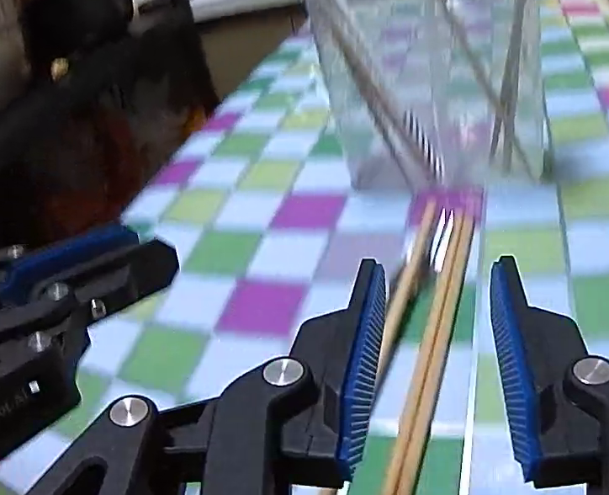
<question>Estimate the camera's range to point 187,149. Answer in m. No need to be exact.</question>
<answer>Approximately 0.50 metres</answer>
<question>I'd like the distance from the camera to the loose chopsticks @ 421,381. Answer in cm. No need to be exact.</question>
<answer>Approximately 23 centimetres</answer>
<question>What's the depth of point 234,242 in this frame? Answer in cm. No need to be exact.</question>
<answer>Approximately 37 centimetres</answer>
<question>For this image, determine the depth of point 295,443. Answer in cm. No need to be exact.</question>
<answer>Approximately 8 centimetres</answer>
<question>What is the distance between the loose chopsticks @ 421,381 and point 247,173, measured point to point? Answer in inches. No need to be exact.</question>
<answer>Approximately 10 inches</answer>
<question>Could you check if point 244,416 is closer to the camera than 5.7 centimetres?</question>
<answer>No</answer>
